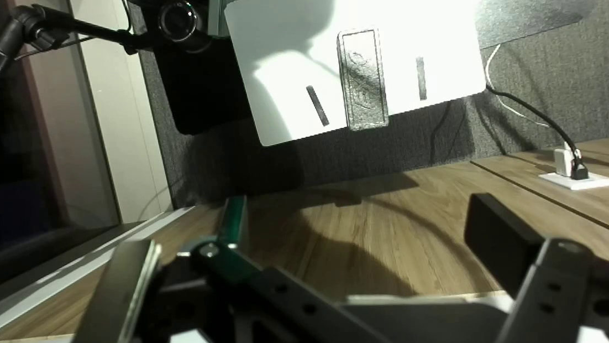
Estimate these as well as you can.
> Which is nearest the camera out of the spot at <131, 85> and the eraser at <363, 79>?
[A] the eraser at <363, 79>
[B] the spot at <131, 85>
[A] the eraser at <363, 79>
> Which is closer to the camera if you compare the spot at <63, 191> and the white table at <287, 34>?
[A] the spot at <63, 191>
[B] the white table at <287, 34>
[B] the white table at <287, 34>
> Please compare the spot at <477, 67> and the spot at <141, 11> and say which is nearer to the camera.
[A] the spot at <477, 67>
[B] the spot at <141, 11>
[A] the spot at <477, 67>
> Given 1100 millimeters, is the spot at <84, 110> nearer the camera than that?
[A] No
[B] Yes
[A] No
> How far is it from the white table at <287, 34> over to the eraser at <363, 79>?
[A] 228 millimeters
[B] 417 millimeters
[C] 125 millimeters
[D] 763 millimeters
[C] 125 millimeters
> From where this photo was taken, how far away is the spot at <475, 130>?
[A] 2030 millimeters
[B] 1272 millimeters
[B] 1272 millimeters
